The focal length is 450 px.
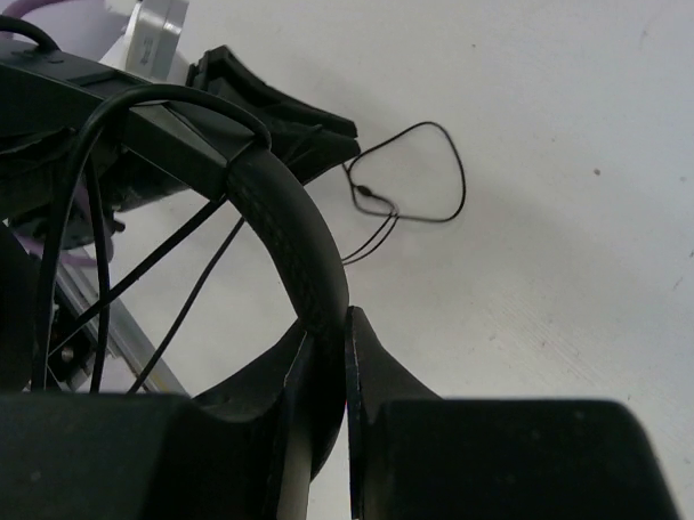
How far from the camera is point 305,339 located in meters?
0.116

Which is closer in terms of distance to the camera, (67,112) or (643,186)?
(67,112)

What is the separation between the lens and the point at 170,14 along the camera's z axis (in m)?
0.268

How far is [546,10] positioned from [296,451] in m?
0.579

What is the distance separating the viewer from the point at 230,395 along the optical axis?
0.079 metres

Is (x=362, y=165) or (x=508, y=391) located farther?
(x=362, y=165)

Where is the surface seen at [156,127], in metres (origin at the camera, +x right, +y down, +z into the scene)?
(-0.040, -0.028, 0.095)

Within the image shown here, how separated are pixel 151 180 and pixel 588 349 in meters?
0.402

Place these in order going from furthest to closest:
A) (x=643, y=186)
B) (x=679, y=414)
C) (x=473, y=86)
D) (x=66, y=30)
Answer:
(x=66, y=30), (x=473, y=86), (x=643, y=186), (x=679, y=414)

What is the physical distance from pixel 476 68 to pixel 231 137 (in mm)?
488

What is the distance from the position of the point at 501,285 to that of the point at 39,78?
41.9 cm

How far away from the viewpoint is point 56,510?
0.095ft

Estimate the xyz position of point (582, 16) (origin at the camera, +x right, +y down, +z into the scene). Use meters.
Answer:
(0.261, -0.270, 0.489)

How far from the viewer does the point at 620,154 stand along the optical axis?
1.446ft

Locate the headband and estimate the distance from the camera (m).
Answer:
(288, 219), 0.103 m

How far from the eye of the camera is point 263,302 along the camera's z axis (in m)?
0.527

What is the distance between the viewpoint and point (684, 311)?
389 mm

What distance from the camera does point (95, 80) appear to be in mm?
101
